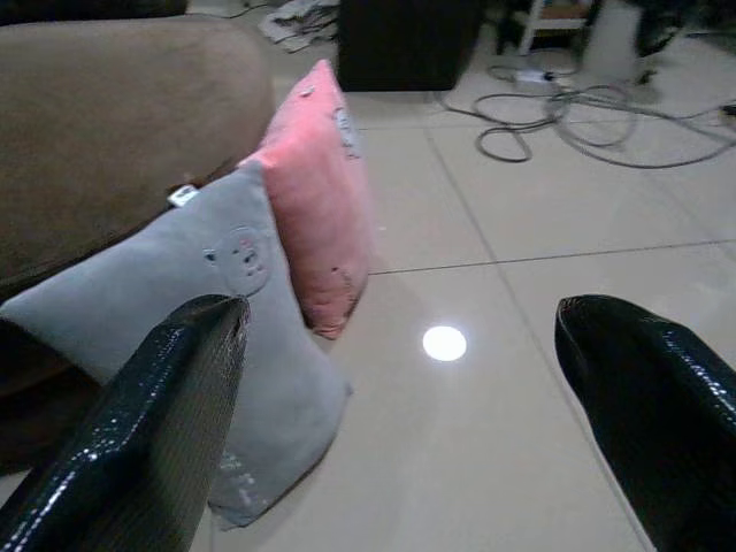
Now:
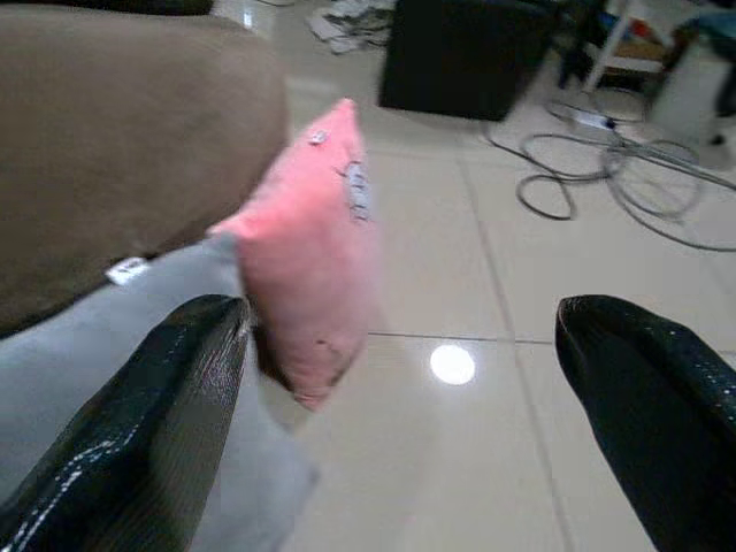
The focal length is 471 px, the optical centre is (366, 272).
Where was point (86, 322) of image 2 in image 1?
[164, 231]
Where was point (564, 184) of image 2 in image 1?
[516, 133]
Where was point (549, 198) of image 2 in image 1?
[505, 146]
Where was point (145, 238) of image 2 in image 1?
[192, 172]
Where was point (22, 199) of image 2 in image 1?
[91, 150]
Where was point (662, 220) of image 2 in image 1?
[607, 150]
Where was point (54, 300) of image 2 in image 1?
[131, 225]
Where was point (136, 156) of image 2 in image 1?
[167, 115]
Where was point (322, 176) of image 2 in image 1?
[317, 118]
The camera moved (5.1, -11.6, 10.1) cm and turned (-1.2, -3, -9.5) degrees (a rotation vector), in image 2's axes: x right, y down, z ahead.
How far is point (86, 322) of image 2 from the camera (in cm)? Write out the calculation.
Match in image 1: (164, 231)
Lens distortion: small
With the camera's turn undone = (164, 231) rotated by (1.2, 3, 9.5) degrees = (202, 192)
Parallax in y = 192 - 322 = -130 px
Pixels from centre = 192 - 272 = -80 px
Depth = (focal length × move down - pixels from centre × move ahead) / parallax = (471 × (-11.6) - (-80) × 10.1) / (-130) = (-5463.6 - (-808)) / (-130) = -4655.6 / (-130) = 35.8 cm
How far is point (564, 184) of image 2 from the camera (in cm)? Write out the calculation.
Match in image 1: (516, 133)
Lens distortion: small
With the camera's turn undone = (516, 133) rotated by (1.2, 3, 9.5) degrees = (567, 149)
Parallax in y = 149 - 184 = -35 px
Pixels from centre = 149 - 272 = -123 px
Depth = (focal length × move down - pixels from centre × move ahead) / parallax = (471 × (-11.6) - (-123) × 10.1) / (-35) = (-5463.6 - (-1242.3)) / (-35) = -4221.3 / (-35) = 120.6 cm
